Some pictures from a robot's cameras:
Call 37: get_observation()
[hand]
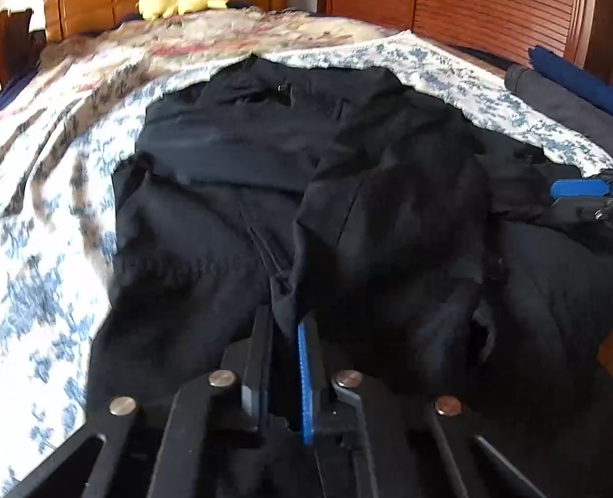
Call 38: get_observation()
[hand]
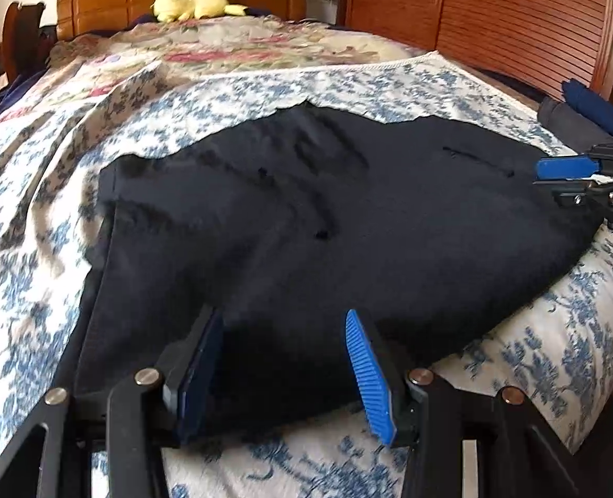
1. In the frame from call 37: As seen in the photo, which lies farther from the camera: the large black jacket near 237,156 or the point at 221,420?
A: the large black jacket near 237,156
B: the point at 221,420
A
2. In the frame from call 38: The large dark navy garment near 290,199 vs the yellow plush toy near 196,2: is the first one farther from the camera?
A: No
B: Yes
A
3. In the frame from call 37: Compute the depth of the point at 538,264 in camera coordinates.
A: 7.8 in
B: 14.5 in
A
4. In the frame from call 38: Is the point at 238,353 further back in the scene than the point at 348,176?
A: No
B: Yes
A
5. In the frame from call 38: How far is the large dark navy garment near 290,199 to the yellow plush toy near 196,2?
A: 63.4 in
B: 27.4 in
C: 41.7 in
A
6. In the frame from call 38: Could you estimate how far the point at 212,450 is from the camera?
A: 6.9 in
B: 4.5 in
B
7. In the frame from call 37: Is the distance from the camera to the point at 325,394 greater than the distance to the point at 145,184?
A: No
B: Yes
A
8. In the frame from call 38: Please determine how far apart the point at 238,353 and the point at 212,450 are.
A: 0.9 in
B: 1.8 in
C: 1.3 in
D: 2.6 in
B
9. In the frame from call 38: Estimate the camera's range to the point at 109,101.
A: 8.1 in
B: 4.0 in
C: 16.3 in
C
